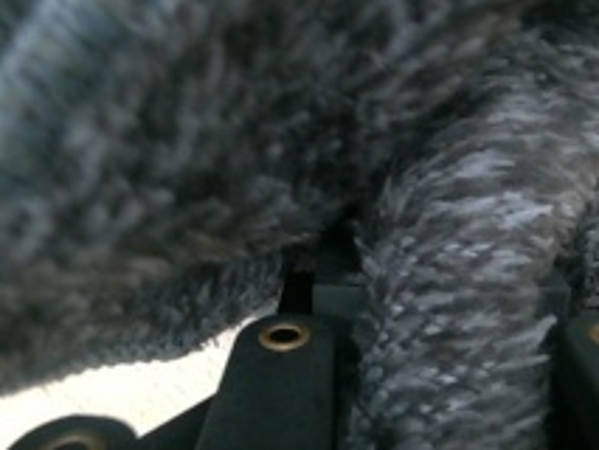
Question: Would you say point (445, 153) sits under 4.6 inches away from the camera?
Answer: yes

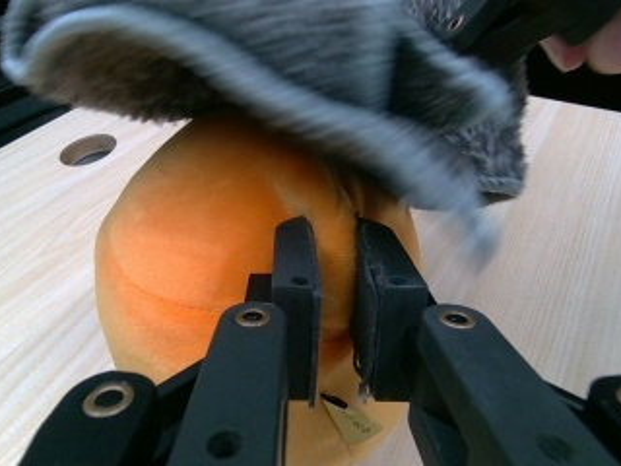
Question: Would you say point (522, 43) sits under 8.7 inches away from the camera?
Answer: yes

